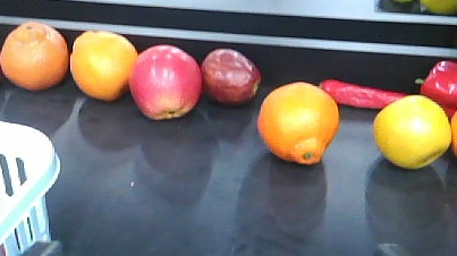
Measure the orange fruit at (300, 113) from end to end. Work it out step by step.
True span ≈ 9.0 cm
Endpoints: (279, 157), (314, 86)
Span in pixels = √((314 − 279)² + (157 − 86)²) = 79 px
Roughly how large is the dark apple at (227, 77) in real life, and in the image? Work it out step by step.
True span ≈ 8.1 cm
Endpoints: (201, 64), (256, 91)
Span in pixels = √((256 − 201)² + (91 − 64)²) = 61 px
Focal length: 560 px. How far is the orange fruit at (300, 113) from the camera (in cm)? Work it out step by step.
Depth = focal length × true span / span in pixels = 560 × 9.0 / 79 = 63.8 cm
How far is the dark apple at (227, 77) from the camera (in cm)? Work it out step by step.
Depth = focal length × true span / span in pixels = 560 × 8.1 / 61 = 74.4 cm
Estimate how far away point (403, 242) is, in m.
0.56
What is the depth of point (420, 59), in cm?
74.7
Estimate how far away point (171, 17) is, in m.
0.89
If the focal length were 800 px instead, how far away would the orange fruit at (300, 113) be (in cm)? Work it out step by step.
Depth = focal length × true span / span in pixels = 800 × 9.0 / 79 = 91.1 cm
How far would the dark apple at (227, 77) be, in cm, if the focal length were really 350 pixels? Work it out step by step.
Depth = focal length × true span / span in pixels = 350 × 8.1 / 61 = 46.5 cm
